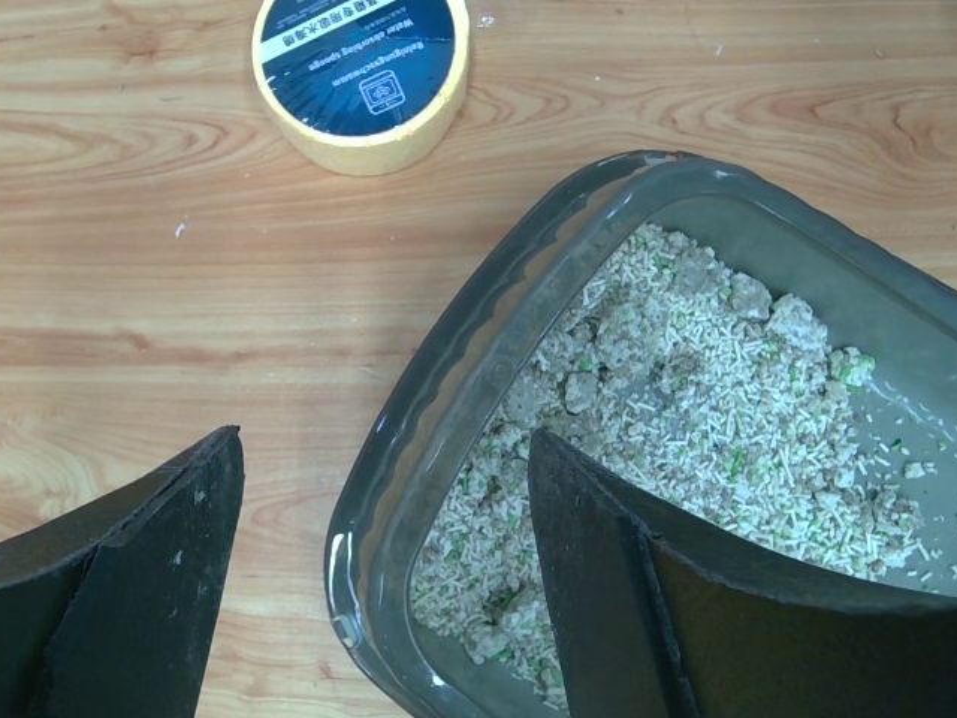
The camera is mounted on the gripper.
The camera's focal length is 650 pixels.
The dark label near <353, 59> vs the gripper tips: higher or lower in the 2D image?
In the 2D image, the dark label near <353, 59> appears higher than the gripper tips.
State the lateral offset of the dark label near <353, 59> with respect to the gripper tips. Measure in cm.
For the dark label near <353, 59>: 1.7 centimeters to the left.
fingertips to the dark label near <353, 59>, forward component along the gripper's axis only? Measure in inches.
About 8.9 inches along the axis.
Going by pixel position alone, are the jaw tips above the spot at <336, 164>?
No.
